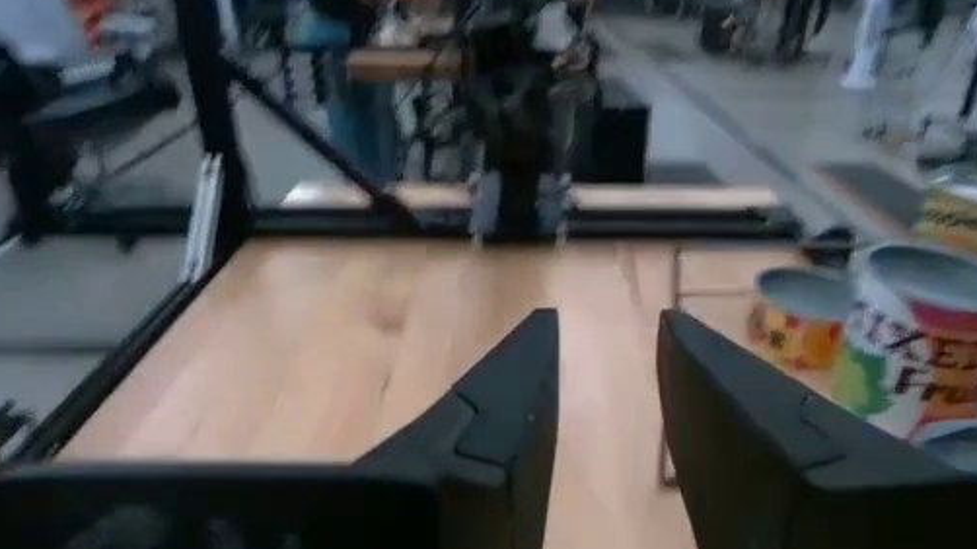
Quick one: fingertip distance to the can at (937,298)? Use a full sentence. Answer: The Euclidean distance from the gripper fingertips to the can at (937,298) is 216 mm.
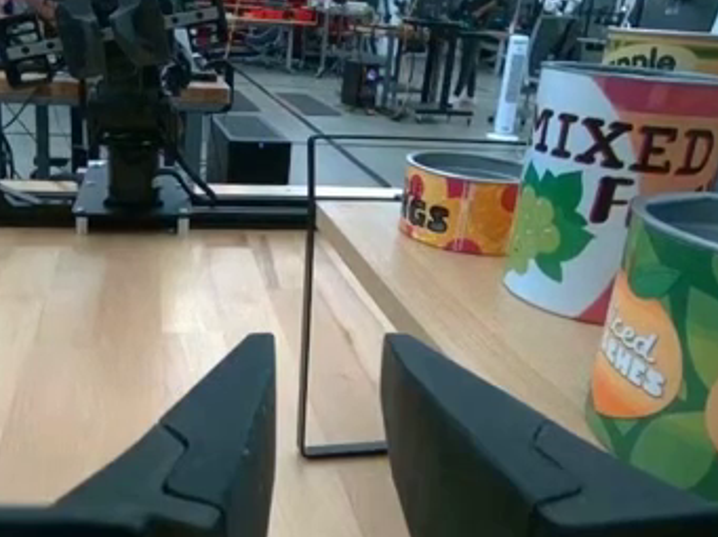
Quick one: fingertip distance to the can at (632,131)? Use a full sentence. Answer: The Euclidean distance from the gripper fingertips to the can at (632,131) is 160 mm.
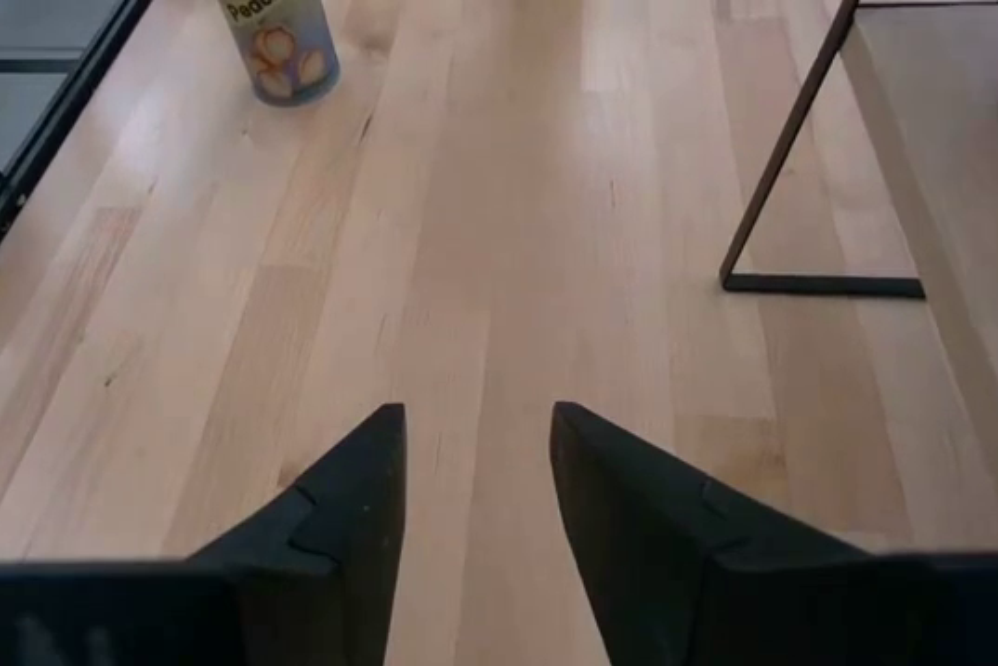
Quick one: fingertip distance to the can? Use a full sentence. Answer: The Euclidean distance from the gripper fingertips to the can is 378 mm.
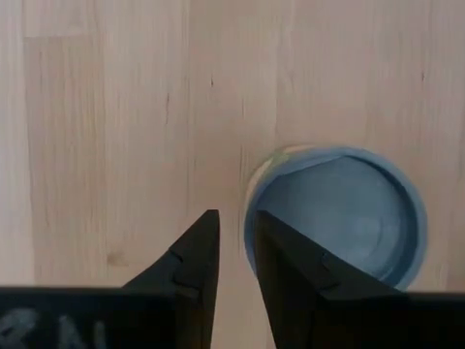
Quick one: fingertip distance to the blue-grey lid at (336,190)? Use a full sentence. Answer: The Euclidean distance from the gripper fingertips to the blue-grey lid is 40 mm.
